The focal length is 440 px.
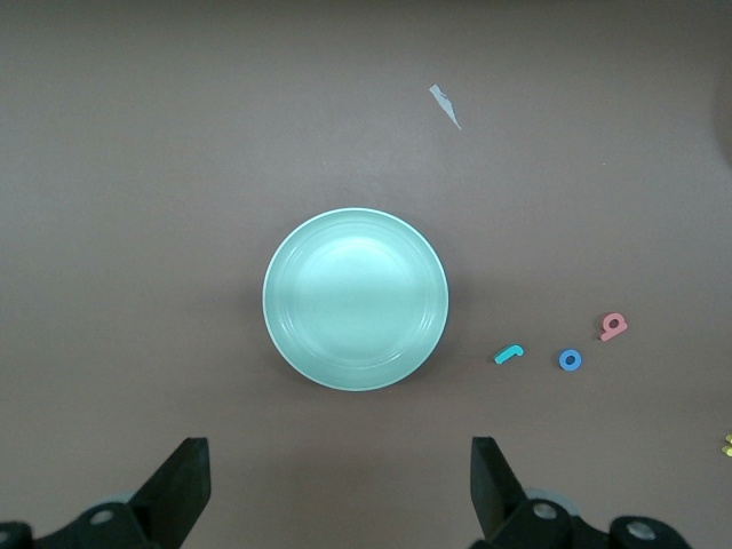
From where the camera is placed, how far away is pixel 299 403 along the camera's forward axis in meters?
0.515

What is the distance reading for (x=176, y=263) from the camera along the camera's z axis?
1.620 feet

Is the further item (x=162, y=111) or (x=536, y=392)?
(x=536, y=392)

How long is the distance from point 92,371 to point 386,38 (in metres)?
0.497

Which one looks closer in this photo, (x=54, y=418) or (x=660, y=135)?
(x=660, y=135)

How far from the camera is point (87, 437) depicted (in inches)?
20.57

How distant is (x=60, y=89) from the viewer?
1.539ft

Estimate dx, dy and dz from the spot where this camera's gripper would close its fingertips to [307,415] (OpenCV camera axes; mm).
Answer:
(-63, 97, 353)

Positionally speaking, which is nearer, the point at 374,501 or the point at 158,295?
the point at 158,295

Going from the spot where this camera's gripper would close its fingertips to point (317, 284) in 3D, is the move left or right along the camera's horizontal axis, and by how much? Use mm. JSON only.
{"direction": "left", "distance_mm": 48}

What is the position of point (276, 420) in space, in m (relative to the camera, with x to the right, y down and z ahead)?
(-0.109, 0.165, 0.518)

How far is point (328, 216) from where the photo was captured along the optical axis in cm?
46.7

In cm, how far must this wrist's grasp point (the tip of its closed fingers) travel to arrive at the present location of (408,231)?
32.6

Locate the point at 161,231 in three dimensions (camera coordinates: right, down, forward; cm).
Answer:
(-23.0, -5.3, 48.9)

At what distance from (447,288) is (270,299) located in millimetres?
190

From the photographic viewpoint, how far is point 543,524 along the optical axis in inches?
3.92

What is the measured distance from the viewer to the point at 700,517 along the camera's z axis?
20.97 inches

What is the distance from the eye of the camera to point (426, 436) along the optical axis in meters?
0.520

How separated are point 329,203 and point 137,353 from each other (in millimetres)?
282

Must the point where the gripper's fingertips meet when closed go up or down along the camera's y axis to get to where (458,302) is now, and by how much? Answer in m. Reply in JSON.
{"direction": "up", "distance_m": 0.036}

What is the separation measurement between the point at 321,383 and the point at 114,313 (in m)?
0.250

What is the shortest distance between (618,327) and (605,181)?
0.163 m

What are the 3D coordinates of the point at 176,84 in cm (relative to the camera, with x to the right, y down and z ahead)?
(-20.5, -20.8, 46.8)

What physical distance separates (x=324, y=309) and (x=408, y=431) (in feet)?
0.577

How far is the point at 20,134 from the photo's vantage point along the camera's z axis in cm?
47.6
